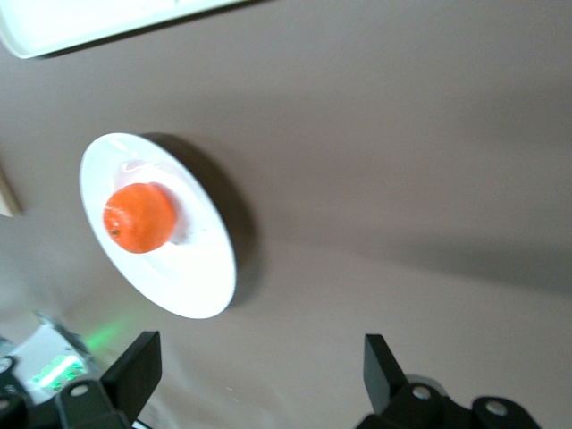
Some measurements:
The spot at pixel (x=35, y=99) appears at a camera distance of 41.7 centimetres.
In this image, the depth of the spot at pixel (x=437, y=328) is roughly 27.4 centimetres.
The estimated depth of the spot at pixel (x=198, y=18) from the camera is 25.9 centimetres.
